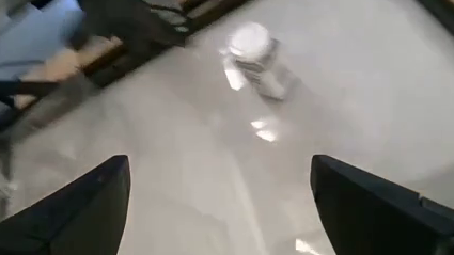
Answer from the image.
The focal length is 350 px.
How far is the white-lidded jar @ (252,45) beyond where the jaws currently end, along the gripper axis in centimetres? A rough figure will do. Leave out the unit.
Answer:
28
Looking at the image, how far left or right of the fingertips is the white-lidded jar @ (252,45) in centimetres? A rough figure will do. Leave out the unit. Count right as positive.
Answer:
+6
